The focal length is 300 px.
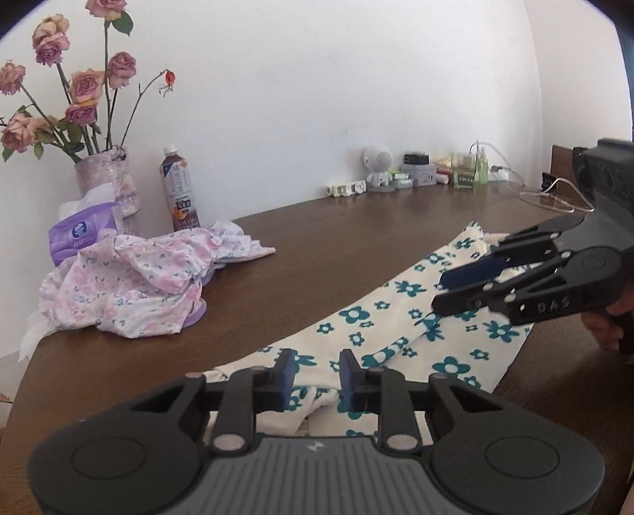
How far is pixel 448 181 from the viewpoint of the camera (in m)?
0.843

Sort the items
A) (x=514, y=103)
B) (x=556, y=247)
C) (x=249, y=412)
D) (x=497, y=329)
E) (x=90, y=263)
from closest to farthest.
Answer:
1. (x=249, y=412)
2. (x=556, y=247)
3. (x=497, y=329)
4. (x=90, y=263)
5. (x=514, y=103)

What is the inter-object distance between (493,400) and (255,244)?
0.448 meters

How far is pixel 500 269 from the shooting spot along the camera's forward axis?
0.209 meters

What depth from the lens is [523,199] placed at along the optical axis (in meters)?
0.660

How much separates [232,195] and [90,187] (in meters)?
0.352

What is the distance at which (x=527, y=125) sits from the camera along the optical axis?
3.585 ft

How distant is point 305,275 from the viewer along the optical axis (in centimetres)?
38.9

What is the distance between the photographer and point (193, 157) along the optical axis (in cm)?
60.4

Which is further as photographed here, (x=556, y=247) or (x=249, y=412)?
(x=556, y=247)

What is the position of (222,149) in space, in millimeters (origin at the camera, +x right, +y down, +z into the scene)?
(-226, -328, 629)

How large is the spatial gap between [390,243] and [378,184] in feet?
1.345

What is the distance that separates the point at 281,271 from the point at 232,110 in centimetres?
47.1

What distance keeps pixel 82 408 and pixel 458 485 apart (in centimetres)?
31.0

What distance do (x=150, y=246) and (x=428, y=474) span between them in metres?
0.393

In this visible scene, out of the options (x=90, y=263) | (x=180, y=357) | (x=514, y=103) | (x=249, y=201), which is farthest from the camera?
(x=514, y=103)

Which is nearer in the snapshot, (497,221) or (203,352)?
(203,352)

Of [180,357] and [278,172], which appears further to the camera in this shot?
[278,172]

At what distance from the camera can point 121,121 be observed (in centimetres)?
48.0

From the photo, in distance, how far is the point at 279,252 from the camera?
18.23 inches

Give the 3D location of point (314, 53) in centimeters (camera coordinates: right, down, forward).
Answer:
(-0.6, -62.6, 60.8)

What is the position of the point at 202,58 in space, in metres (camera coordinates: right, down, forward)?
(-0.271, -0.542, 0.505)

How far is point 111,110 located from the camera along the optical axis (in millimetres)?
384
